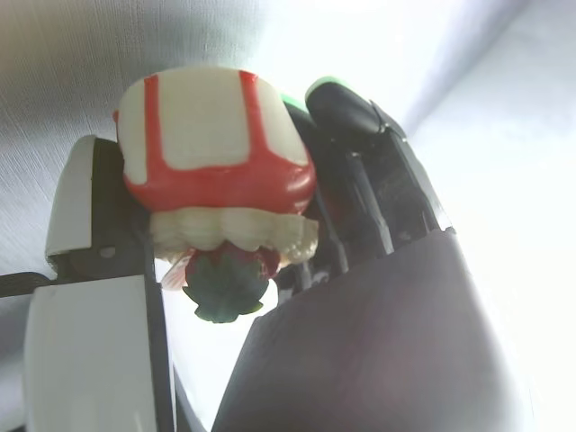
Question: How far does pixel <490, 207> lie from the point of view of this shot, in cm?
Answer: About 24.2 centimetres.

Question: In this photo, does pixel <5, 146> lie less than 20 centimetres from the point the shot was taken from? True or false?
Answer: True.

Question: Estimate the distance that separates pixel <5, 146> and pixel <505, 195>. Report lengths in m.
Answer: About 0.288 metres.

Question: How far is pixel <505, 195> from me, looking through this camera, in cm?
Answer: About 22.9 centimetres.

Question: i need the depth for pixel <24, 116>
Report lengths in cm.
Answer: About 9.6 centimetres.

